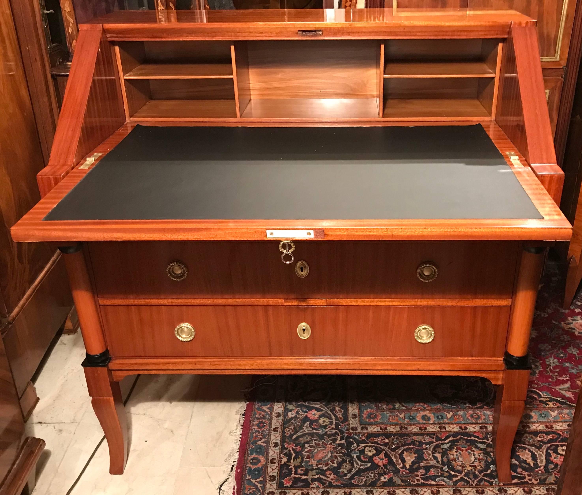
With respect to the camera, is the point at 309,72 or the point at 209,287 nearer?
the point at 209,287

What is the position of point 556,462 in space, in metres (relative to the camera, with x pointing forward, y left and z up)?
(1.66, -0.78, -0.64)

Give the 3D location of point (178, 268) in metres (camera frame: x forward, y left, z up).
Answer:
(1.36, 0.27, -0.05)

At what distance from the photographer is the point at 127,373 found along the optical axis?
60.0 inches

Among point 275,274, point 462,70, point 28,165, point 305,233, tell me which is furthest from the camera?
point 28,165

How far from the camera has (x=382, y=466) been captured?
166cm

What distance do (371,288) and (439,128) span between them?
564 mm

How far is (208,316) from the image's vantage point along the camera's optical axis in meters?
1.43

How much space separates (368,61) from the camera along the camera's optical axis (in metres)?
1.81

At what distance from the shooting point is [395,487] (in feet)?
5.25

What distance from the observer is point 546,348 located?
6.95ft

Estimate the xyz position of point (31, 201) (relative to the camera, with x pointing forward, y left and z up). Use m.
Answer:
(2.04, 0.94, 0.17)

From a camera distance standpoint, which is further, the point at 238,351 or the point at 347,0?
the point at 347,0

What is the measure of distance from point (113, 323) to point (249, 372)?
0.38m

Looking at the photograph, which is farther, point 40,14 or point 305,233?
point 40,14

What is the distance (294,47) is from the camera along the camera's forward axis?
1806mm

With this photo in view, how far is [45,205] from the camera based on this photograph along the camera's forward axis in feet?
4.09

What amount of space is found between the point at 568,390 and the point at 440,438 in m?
0.53

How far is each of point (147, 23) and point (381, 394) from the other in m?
1.40

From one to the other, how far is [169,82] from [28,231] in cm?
91

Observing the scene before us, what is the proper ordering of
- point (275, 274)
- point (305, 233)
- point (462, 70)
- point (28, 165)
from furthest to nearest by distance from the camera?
point (28, 165) > point (462, 70) > point (275, 274) > point (305, 233)

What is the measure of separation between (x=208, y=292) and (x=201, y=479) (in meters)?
0.63

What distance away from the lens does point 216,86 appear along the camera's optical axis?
188cm
